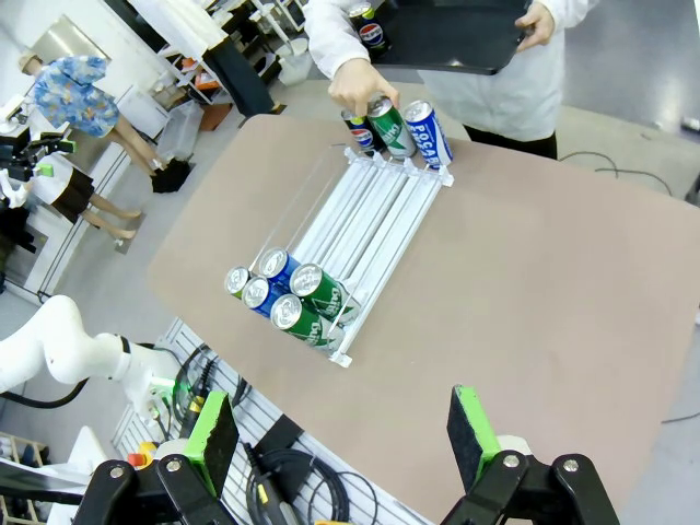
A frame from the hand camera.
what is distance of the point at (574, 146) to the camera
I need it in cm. 156.0cm
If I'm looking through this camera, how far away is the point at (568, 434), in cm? 43.6cm
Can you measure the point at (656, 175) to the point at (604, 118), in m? 0.399m
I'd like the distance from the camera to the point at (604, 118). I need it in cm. 153.2cm
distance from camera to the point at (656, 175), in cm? 131.5cm
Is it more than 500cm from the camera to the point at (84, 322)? no
